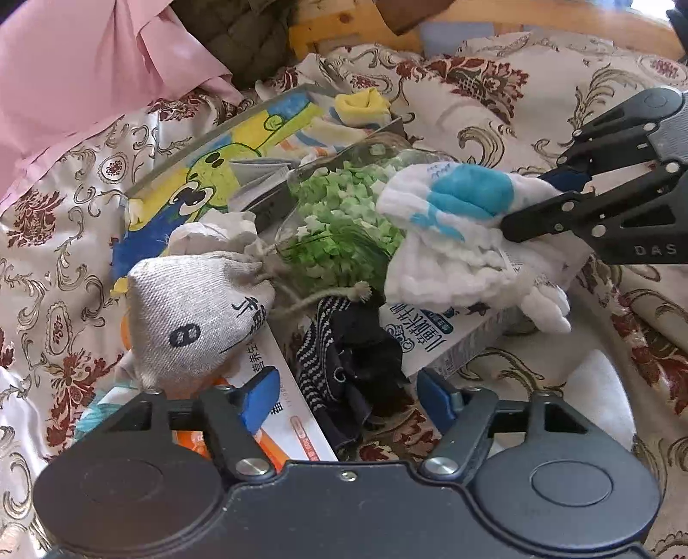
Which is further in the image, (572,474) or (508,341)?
(508,341)

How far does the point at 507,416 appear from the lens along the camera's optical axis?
0.081 m

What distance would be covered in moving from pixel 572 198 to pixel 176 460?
0.183m

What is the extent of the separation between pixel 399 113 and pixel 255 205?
0.755ft

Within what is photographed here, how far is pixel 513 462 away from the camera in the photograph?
0.181ft

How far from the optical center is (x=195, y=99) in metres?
0.533

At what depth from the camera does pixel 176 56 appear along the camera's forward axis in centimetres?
48.9

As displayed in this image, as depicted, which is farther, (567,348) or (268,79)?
(268,79)

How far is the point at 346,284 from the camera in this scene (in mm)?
222

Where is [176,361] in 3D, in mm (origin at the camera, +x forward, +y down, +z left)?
(108, 24, 65)

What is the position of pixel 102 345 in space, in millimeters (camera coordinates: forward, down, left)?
(282, 54, 275)

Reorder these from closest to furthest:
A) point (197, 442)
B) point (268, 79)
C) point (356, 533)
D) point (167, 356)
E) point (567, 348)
point (356, 533) < point (167, 356) < point (197, 442) < point (567, 348) < point (268, 79)

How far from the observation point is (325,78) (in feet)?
1.455

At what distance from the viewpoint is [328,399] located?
0.160 meters

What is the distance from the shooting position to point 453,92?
28.1 cm

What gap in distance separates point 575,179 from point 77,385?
450 millimetres

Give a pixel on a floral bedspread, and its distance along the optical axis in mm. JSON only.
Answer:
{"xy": [494, 99], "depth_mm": 295}

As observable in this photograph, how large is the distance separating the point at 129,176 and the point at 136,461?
55.4 centimetres

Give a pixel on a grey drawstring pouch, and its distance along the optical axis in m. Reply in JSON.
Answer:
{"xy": [193, 310], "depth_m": 0.113}
